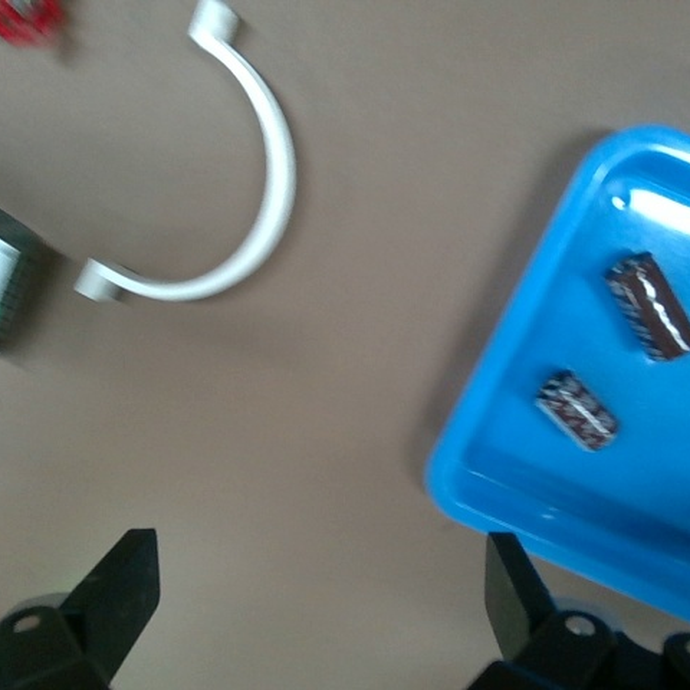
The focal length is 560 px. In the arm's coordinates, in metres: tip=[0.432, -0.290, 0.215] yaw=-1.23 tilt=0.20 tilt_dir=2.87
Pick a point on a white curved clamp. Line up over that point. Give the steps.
White curved clamp: at (213, 28)
Spot straight below the gripper: (379, 361)
Gap right in the image ~ -0.089 m
Gap up in the image ~ 0.200 m
Image right, in the arm's axes = (cos(yaw), sin(yaw)) = (cos(-1.23), sin(-1.23)) = (0.334, -0.942)
Image up, in the arm's axes = (-sin(yaw), cos(yaw)) = (0.942, 0.334)
Move = gap right * image right + gap up * image up = -0.089 * (0.334, -0.942) + 0.200 * (0.942, 0.334) = (0.159, 0.151) m
Target = tip + move = (0.432, -0.290) + (0.159, 0.151) = (0.591, -0.139) m
Distance to move = sqrt(0.159**2 + 0.151**2) = 0.219 m
Already lined up (within 0.02 m)? 0.219 >= 0.02, so no
